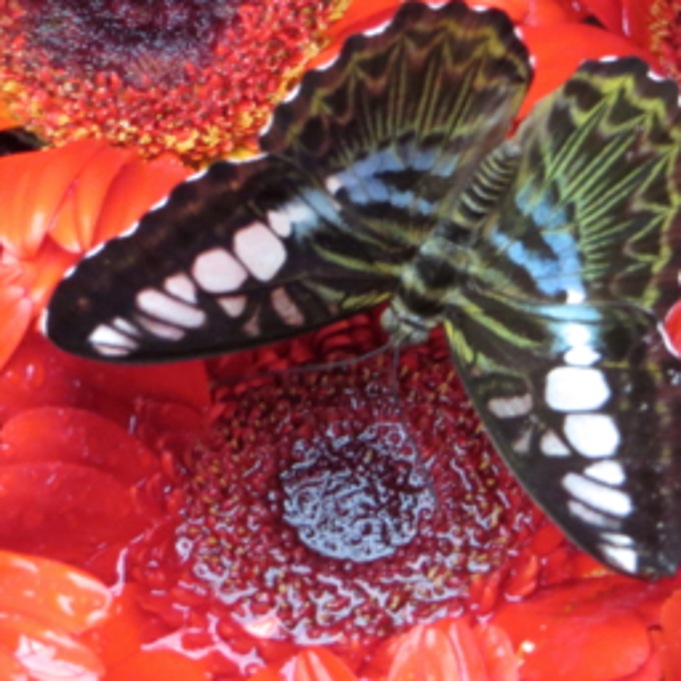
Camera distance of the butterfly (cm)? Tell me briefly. Depth: 24.4 centimetres.
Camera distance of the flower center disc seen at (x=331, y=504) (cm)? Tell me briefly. Depth: 26.3 centimetres.
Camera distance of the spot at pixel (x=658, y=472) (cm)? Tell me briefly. Depth: 22.7 centimetres.
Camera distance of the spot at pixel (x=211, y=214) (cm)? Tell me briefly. Depth: 23.7 centimetres.
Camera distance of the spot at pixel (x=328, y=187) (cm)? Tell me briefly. Depth: 24.5 centimetres.
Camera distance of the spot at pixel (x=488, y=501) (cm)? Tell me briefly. Depth: 26.3 centimetres.
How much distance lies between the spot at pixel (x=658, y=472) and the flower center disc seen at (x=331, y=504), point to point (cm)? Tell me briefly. Looks like 4.9 centimetres.
